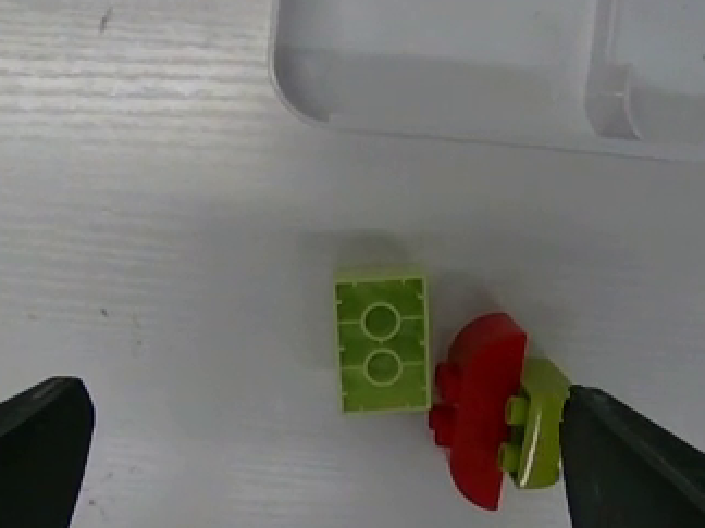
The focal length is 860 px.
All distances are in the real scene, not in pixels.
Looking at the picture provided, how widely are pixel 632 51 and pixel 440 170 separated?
0.247 feet

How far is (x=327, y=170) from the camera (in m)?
0.295

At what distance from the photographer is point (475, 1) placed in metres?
0.287

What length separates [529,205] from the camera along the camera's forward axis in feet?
0.988

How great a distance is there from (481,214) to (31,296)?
16.0 cm

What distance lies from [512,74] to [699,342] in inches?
4.74

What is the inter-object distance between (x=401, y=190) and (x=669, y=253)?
0.099 meters

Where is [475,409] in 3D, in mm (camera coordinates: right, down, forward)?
(40, 48, 279)

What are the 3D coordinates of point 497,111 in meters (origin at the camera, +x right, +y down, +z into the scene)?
(0.049, -0.052, 0.294)

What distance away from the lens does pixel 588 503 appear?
0.424ft

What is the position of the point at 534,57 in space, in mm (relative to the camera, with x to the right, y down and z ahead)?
(61, -69, 291)

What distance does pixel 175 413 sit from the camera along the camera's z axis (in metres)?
0.308

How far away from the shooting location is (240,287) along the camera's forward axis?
11.84 inches

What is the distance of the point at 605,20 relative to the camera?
28.8cm

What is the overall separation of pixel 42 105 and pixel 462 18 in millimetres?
143

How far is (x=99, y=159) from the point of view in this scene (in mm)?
291

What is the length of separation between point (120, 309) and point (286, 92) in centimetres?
9.5

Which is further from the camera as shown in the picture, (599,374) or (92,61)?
(599,374)

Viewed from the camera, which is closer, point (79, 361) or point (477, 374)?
point (477, 374)

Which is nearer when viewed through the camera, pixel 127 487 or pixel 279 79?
pixel 279 79

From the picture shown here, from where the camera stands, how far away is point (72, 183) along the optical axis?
29.2 cm
